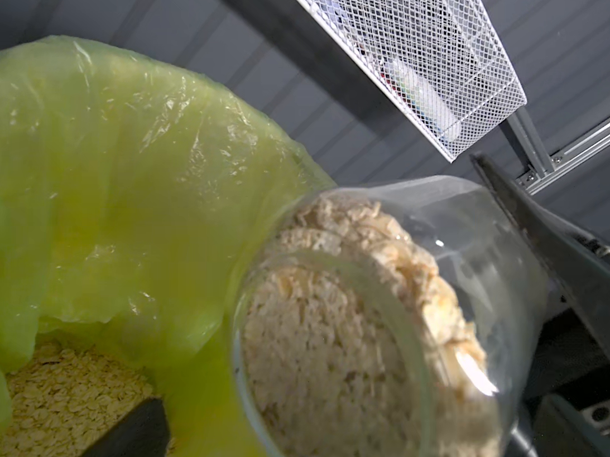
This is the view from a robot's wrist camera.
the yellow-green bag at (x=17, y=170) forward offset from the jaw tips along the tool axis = 0.087 m
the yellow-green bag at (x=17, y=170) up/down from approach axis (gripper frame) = up: 0.027 m
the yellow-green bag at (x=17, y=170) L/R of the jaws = left
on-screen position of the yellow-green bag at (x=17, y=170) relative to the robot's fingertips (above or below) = above
